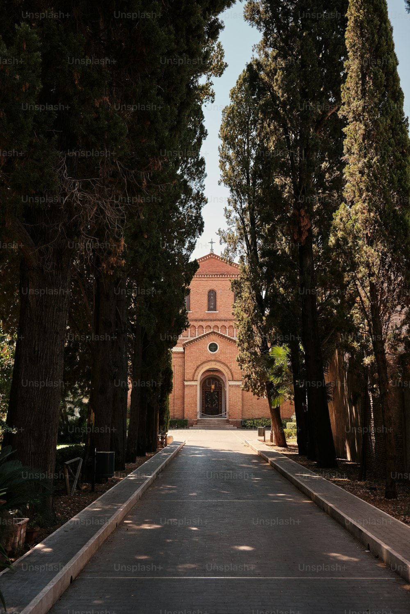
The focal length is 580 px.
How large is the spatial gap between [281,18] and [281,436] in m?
16.8

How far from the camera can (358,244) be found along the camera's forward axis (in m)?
11.7

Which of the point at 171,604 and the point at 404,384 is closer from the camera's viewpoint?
the point at 171,604

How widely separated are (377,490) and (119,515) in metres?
5.80

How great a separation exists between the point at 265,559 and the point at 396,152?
26.8 ft

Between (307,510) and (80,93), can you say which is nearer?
(80,93)

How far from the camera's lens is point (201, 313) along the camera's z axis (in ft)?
174

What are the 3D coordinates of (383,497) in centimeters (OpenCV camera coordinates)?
(342, 364, 1117)

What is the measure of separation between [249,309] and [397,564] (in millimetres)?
17478

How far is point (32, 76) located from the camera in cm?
722

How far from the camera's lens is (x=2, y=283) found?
13352 mm

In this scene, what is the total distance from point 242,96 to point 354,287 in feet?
50.5

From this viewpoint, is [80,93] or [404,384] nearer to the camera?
[80,93]

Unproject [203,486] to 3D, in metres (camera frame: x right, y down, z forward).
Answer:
(-0.03, 4.28, 13.93)

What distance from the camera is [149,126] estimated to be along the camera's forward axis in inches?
372

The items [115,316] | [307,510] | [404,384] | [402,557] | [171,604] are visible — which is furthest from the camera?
[115,316]

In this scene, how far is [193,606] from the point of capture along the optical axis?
5.28 metres

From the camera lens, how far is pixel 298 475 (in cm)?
1453

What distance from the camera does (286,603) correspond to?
212 inches

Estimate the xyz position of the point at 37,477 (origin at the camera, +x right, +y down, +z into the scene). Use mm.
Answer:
(-2329, 2369, 8117)

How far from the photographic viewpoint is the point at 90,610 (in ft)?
17.0

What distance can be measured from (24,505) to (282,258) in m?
12.6

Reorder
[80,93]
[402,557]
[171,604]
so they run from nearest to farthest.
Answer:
[171,604] < [402,557] < [80,93]
